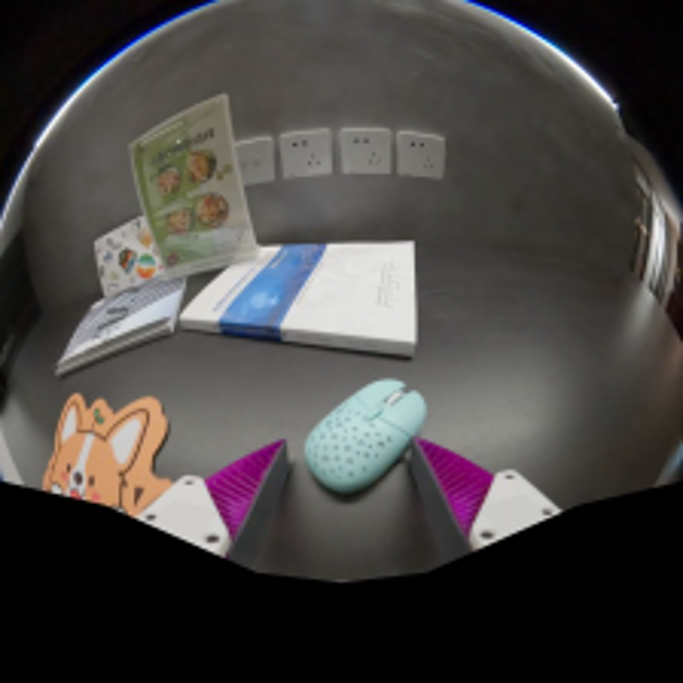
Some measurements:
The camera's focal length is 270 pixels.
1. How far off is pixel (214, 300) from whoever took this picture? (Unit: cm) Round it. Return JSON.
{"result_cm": 33}
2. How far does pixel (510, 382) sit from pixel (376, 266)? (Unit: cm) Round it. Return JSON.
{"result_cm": 24}
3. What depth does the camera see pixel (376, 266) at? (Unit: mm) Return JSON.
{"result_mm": 371}
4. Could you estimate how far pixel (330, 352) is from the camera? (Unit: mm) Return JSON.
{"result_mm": 283}
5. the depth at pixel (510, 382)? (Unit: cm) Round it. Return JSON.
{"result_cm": 24}
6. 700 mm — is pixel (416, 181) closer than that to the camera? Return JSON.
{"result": true}
